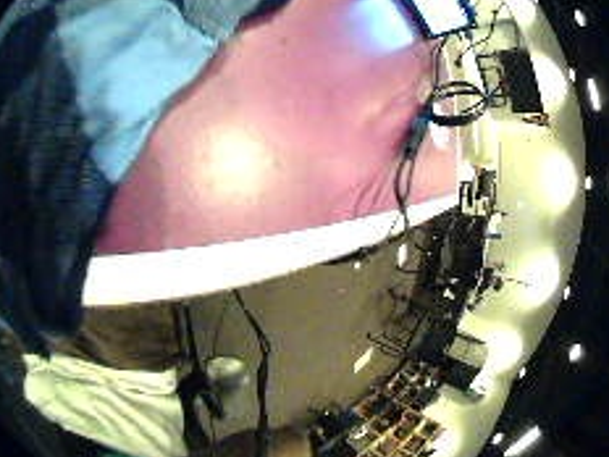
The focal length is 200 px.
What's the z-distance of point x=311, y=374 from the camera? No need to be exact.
135 cm
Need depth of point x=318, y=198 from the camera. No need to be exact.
12 cm
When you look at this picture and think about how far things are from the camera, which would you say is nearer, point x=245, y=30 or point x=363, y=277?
point x=245, y=30
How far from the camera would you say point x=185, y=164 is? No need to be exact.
7 cm
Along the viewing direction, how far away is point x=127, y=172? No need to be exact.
6 cm
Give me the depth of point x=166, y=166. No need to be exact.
7 cm
